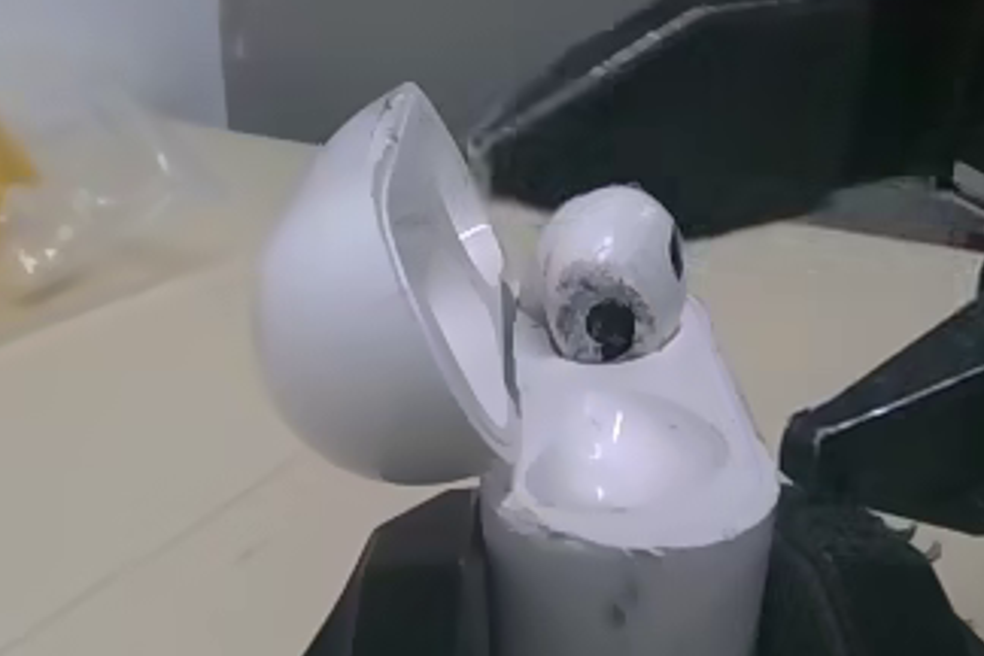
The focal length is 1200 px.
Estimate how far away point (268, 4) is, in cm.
83.1
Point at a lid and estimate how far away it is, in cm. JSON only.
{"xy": [384, 305], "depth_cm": 7.8}
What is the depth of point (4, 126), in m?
0.509
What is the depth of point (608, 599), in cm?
7.6
